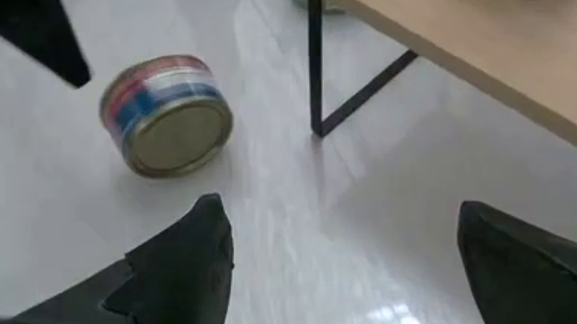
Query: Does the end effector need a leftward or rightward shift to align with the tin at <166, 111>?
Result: Left, no doubt.
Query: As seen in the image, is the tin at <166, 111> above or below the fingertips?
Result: In the image, the tin at <166, 111> is above the fingertips.
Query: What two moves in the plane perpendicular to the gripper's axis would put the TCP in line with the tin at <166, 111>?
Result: You'd move 9.9 centimeters to the left and 3.8 centimeters down.
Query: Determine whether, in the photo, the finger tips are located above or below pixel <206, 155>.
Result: The finger tips appear below pixel <206, 155> in the photo.
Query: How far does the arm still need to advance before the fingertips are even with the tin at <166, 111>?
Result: 19.7 centimeters ahead.
